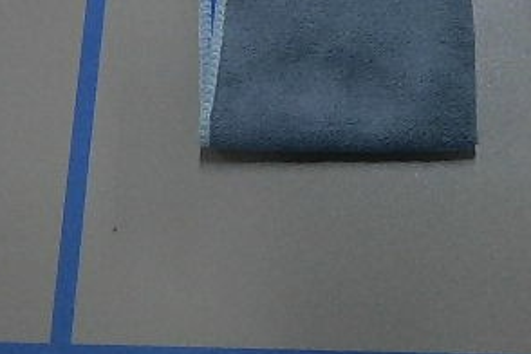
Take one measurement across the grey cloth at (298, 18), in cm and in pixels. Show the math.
Actual size: about 12.8 cm
Opposite edges: (200, 20), (472, 17)
Size in the image = sqrt((472 - 200)^2 + (20 - 17)^2) = 272 px
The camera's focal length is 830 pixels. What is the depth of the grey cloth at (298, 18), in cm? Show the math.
Depth = focal length * actual size / size in the image = 830 * 12.8 / 272 = 39.1 cm
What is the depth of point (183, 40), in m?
0.406
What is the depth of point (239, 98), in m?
0.379
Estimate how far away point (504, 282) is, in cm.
35.9
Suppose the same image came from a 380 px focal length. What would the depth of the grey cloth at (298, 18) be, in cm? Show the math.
Depth = focal length * actual size / size in the image = 380 * 12.8 / 272 = 17.9 cm
